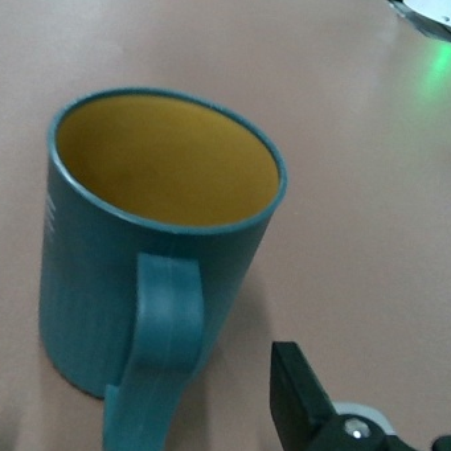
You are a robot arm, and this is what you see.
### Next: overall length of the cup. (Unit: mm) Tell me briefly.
The longest visible dimension of the cup is 117 mm.

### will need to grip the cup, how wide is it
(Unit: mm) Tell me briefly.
The span of the cup from edge to edge is 68 mm.

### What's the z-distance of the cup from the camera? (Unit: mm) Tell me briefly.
From the lens, the cup is about 215 mm away.

